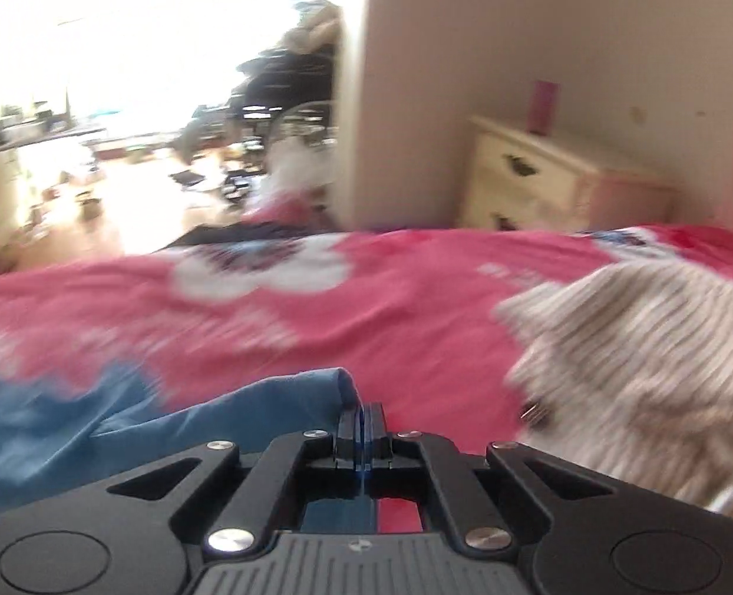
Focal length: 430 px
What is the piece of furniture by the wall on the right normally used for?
Storing things in its drawers

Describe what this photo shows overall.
A black gripper is holding a piece of blue fabric over bright pink bedding with a white flower pattern. A ribbed, light-coloured knit lies to the right, and a small set of drawers stands against the wall behind. On the left, a cluttered area is lit by very bright light.

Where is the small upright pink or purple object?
It is on top of the cream drawer unit.

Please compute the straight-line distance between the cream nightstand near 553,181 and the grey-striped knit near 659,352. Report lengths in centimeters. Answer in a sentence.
I'd say 80.3cm.

